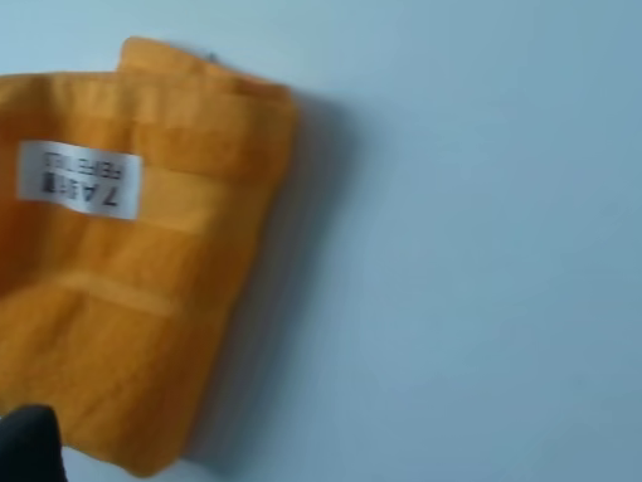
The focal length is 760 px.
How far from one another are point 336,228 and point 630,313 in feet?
0.430

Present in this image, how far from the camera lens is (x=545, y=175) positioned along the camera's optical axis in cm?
30.1

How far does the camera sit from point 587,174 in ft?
0.958

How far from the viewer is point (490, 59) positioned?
321mm

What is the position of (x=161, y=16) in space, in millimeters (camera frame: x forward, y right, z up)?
(419, -86, 122)

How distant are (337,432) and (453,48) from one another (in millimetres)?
175

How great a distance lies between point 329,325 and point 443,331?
0.185 ft

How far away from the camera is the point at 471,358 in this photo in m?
0.308

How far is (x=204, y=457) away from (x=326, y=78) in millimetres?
193

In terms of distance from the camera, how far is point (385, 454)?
0.324 metres

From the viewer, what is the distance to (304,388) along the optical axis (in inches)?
13.80

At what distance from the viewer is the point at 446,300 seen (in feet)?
1.039

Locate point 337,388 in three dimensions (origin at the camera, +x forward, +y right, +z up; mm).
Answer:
(340, 8, -65)

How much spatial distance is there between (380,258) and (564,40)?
0.117 meters

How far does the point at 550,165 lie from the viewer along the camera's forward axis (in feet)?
0.986

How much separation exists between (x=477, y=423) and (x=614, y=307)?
0.229 ft

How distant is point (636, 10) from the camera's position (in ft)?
0.958

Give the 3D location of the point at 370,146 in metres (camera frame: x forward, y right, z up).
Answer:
(0.346, 0.023, 0.043)
